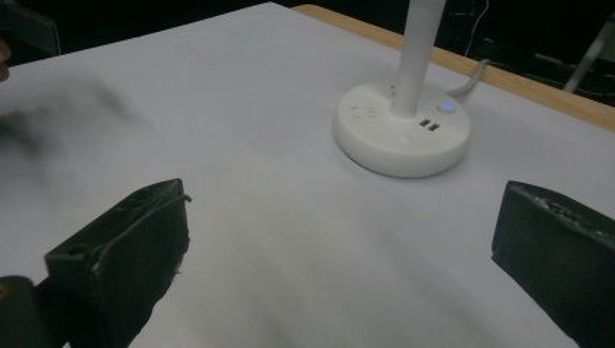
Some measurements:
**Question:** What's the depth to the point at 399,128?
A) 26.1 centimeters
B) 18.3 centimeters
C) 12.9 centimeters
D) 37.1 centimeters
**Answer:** A)

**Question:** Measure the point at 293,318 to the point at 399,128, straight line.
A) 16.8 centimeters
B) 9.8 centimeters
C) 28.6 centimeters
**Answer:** A)

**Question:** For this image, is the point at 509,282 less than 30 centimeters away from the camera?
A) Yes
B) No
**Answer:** A)

